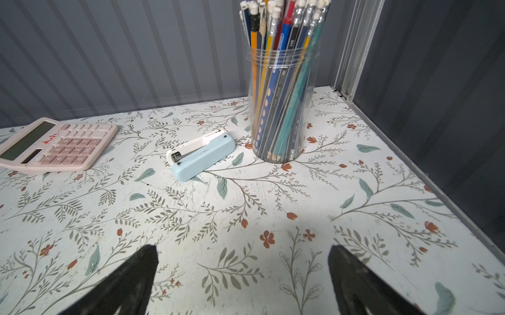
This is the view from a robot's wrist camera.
Operator: If the camera were level and pointing due north, would the calculator be toward the east or west? Answer in JSON.
Robot: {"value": "west"}
Operator: Which direction in the camera image, right or left, would you advise sending the gripper so it ends up farther from the calculator? Answer in JSON.
Robot: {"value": "right"}
